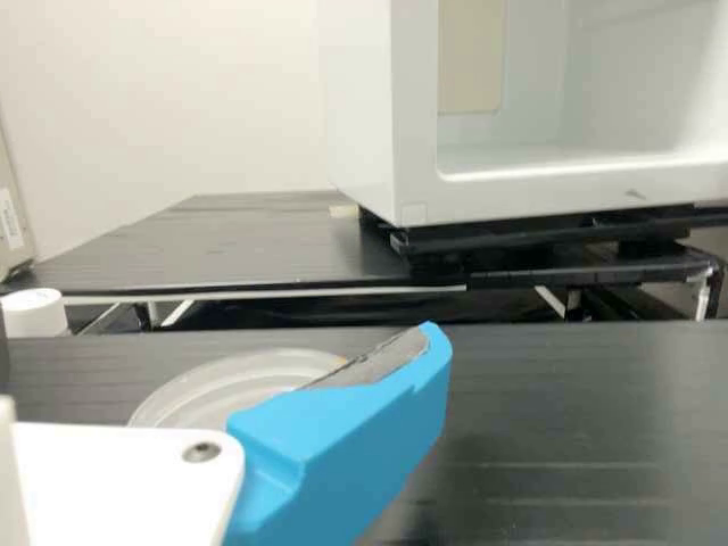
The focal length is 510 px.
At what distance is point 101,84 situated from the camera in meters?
0.844

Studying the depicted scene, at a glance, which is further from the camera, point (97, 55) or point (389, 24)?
point (97, 55)

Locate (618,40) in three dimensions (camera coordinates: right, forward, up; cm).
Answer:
(26.5, 53.6, 24.1)

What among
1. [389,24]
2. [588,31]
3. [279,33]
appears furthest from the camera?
[279,33]

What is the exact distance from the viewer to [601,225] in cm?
39.8

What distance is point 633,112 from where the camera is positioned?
52.7 centimetres

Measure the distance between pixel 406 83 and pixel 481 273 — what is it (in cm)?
15.0

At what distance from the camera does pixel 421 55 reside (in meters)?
0.339

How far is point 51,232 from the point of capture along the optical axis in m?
0.931

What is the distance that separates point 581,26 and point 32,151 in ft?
2.855

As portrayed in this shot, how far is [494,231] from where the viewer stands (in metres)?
0.392

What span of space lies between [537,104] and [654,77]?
0.465 feet

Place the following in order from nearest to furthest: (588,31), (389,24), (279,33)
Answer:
(389,24)
(588,31)
(279,33)

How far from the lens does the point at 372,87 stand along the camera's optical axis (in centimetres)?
38.9

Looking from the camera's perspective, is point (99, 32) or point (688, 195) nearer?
point (688, 195)

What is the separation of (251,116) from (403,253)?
22.80 inches

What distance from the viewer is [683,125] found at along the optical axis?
1.536ft

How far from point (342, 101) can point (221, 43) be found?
0.429m

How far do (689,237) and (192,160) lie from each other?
74.0 centimetres

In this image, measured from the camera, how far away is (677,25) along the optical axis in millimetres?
464

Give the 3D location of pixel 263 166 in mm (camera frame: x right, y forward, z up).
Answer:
(-172, 879, 181)

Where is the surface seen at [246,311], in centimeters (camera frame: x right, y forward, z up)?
(-9.3, 40.8, -3.1)

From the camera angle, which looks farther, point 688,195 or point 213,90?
point 213,90
